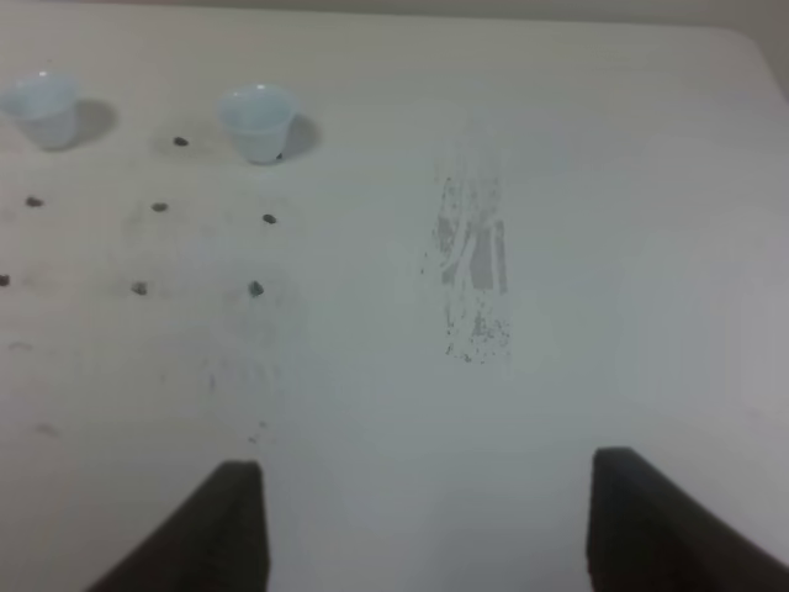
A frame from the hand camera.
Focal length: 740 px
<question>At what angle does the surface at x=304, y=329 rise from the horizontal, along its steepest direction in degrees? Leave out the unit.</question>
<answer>0</answer>
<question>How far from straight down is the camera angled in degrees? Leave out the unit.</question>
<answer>40</answer>
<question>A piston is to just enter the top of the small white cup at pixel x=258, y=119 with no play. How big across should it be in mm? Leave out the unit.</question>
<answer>49</answer>
